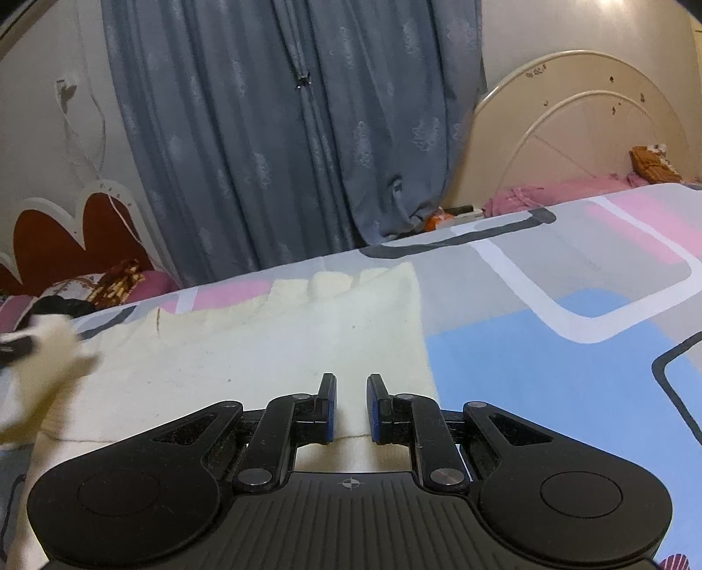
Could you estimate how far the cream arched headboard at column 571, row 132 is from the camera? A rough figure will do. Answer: 40 inches
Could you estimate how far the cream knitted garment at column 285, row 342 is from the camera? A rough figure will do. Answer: 9 inches
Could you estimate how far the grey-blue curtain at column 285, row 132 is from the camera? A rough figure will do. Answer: 40 inches
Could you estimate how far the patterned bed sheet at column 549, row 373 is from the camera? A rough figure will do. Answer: 8 inches
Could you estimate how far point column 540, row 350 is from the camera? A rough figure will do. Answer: 8 inches
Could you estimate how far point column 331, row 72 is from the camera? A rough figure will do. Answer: 34 inches
